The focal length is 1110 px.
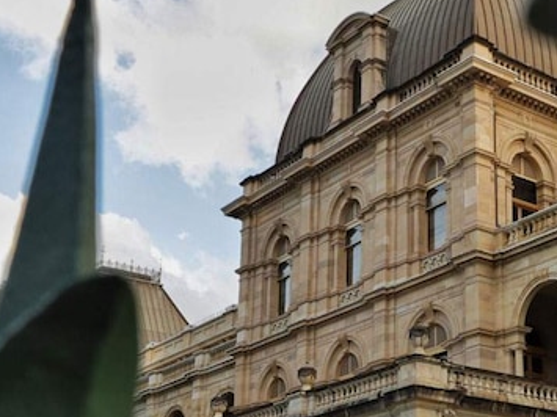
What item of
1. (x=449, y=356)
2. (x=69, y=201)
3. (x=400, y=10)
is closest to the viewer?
(x=69, y=201)

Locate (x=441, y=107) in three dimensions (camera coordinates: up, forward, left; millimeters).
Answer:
(2816, 30882, -4542)

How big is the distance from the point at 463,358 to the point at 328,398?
226 inches

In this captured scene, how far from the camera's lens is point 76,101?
178cm

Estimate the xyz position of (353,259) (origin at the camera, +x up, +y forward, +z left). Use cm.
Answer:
(-155, 3376, -230)

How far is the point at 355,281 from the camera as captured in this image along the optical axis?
33.4 meters

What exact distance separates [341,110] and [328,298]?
19.8 feet

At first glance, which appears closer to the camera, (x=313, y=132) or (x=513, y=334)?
(x=513, y=334)

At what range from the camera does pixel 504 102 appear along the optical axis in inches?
1192

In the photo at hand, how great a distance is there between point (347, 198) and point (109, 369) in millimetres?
32518

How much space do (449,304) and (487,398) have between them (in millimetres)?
7532

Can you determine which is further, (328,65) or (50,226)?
(328,65)

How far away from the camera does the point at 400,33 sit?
35.2 m

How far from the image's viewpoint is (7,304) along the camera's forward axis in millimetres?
1714

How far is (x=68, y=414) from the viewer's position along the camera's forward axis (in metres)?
1.58

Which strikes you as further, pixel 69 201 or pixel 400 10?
pixel 400 10

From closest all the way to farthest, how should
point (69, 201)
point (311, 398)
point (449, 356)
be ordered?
point (69, 201)
point (311, 398)
point (449, 356)

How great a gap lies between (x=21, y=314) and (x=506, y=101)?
96.9 feet

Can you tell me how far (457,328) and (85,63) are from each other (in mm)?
27380

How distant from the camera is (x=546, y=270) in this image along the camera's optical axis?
88.1 feet

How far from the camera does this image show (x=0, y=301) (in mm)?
1731

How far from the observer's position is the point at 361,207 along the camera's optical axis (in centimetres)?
3322

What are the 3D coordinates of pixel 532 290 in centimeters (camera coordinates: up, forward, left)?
(-203, 2711, -631)
